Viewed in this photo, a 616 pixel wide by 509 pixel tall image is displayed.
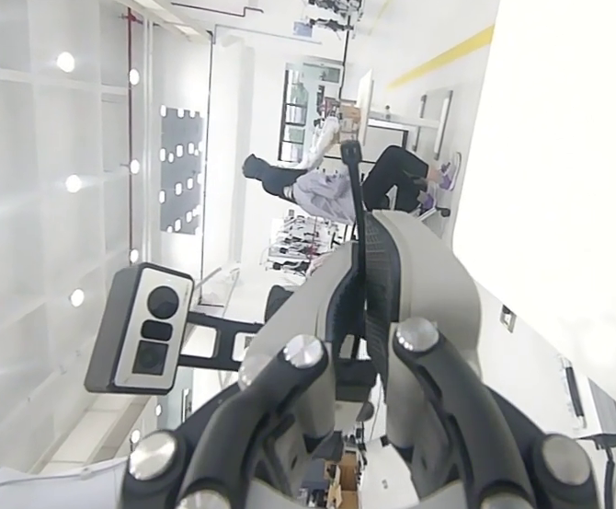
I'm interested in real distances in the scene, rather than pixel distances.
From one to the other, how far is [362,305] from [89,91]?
6.94 metres

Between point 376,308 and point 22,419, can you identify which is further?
point 22,419

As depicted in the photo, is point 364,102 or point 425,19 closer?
point 364,102

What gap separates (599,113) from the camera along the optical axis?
0.34 m

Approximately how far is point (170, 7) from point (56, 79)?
2299mm

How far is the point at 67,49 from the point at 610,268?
6733 mm

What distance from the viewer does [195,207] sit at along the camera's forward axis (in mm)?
7611

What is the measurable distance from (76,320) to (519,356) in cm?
604.6

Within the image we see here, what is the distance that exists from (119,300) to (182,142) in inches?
303.81

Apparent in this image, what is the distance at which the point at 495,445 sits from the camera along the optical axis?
67 millimetres

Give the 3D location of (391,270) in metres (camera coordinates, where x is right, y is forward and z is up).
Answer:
(0.022, 0.106, -0.004)

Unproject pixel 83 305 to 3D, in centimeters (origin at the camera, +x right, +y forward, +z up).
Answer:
(-305.6, 621.5, -67.7)

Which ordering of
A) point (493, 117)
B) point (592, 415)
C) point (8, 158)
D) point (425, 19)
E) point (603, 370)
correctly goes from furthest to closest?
point (8, 158) → point (425, 19) → point (592, 415) → point (493, 117) → point (603, 370)

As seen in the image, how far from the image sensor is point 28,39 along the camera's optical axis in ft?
16.38

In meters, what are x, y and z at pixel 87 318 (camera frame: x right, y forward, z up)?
(-3.056, 6.347, -0.875)

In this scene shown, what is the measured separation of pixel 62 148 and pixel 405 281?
6.50 m

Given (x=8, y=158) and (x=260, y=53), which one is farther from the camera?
(x=260, y=53)

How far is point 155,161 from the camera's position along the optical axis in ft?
23.74

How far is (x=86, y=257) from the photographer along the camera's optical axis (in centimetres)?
620.5

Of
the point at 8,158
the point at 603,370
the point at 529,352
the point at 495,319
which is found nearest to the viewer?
the point at 603,370

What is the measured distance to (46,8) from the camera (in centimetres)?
520.9

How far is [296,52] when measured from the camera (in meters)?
6.92

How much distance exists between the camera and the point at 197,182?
296.08 inches
